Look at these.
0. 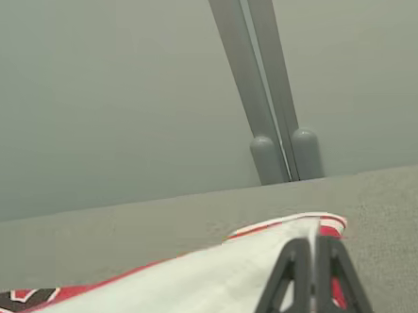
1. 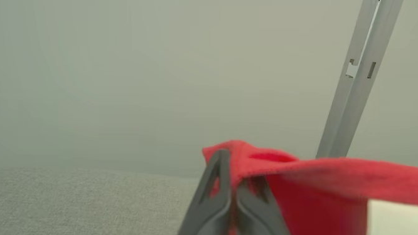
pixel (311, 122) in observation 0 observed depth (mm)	747
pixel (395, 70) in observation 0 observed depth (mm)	662
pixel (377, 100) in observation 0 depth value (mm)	701
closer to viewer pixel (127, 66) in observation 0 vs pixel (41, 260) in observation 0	pixel (41, 260) in observation 0
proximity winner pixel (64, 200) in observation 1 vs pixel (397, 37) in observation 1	pixel (64, 200) in observation 1
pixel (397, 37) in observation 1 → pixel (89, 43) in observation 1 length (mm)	621
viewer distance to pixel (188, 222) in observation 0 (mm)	408
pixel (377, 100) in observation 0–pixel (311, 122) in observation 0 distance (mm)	111
